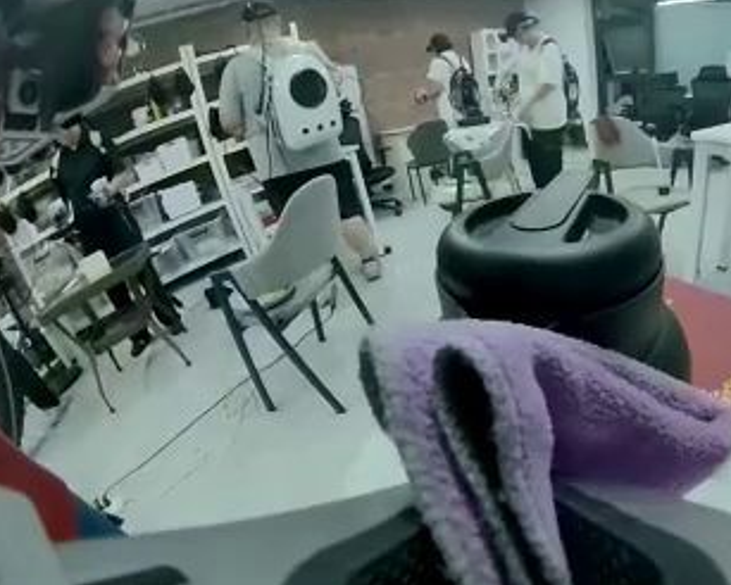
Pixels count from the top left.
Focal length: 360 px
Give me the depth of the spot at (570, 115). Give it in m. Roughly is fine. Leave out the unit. 2.4
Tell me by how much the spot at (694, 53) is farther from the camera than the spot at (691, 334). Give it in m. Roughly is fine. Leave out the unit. 2.4
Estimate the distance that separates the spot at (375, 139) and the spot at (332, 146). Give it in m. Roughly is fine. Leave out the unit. 2.6
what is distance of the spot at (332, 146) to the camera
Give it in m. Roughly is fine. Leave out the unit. 2.0
